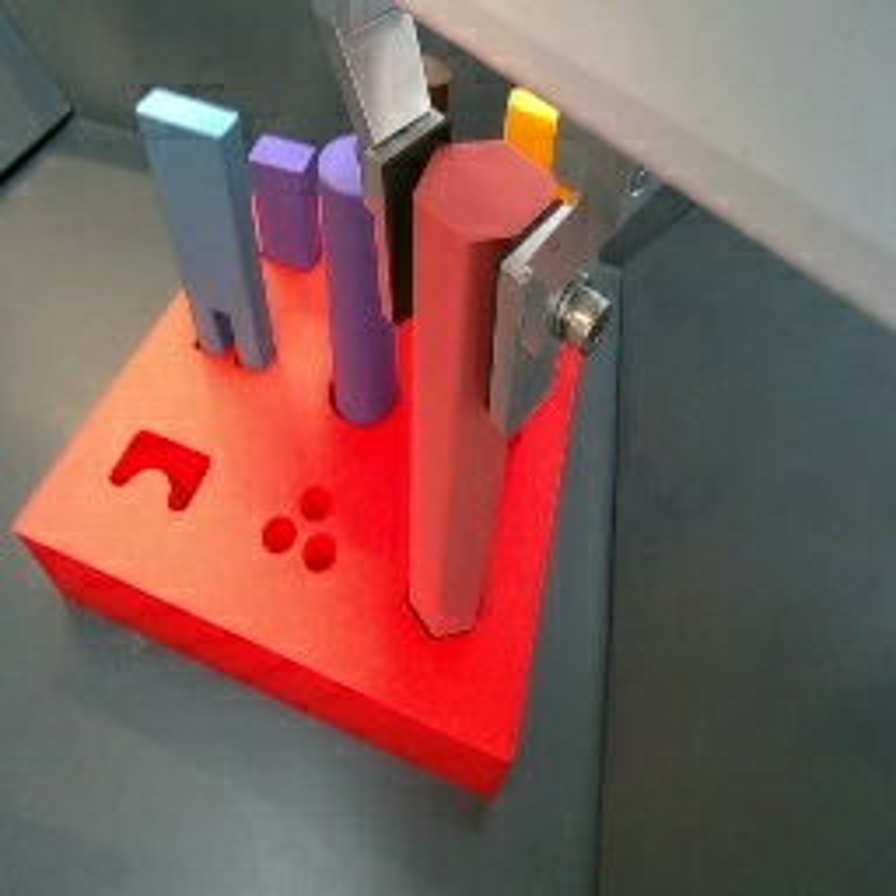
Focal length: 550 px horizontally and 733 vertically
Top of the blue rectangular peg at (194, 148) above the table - 14.9 cm.
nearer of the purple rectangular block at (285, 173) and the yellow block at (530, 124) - The yellow block.
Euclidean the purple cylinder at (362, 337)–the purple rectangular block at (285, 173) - 10.5 cm.
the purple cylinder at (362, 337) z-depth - 24.8 cm.
